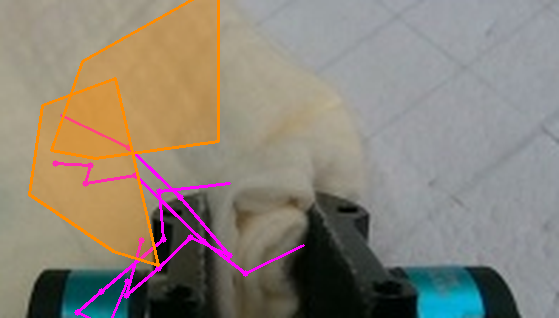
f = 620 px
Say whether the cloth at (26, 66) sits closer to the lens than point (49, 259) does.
no
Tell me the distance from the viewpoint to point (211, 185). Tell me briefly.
Somewhere near 104 millimetres.
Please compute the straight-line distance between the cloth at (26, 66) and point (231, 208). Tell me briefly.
Just about 69 millimetres.
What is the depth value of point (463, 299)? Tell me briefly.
Roughly 77 millimetres.
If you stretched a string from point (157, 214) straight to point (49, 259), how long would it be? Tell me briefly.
27 millimetres or so.
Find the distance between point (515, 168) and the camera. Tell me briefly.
The depth is 123 millimetres.
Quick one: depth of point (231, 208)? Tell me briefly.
That's 98 millimetres.
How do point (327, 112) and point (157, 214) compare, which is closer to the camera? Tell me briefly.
Looks like point (157, 214).
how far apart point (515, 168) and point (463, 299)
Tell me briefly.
Straight line: 53 millimetres.
